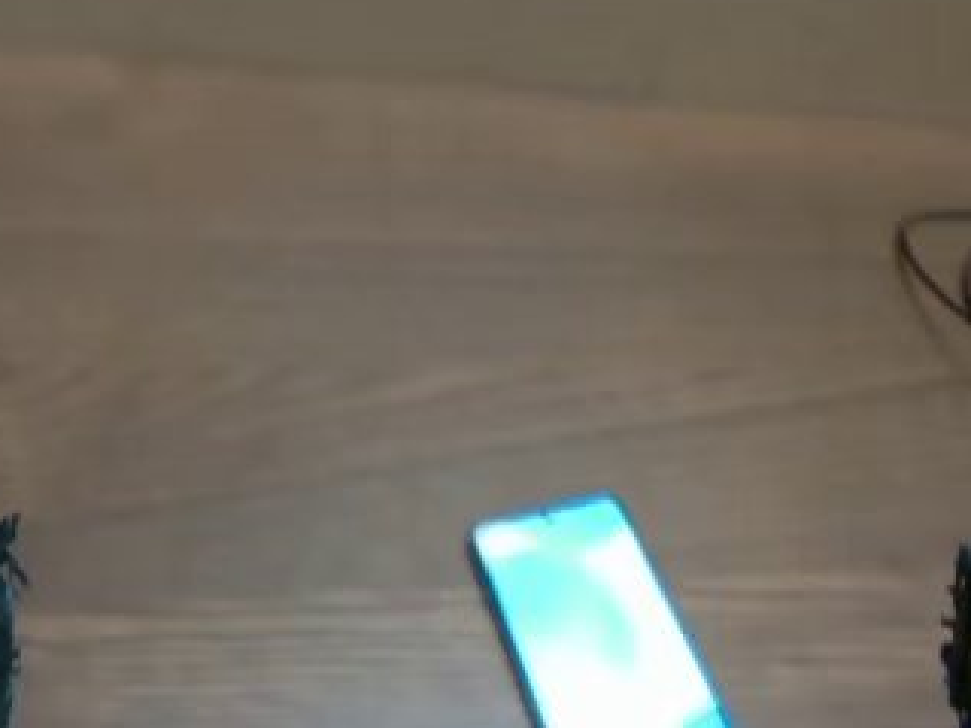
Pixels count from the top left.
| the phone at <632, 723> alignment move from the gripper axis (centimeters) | 5.6 to the right, 26.2 down |
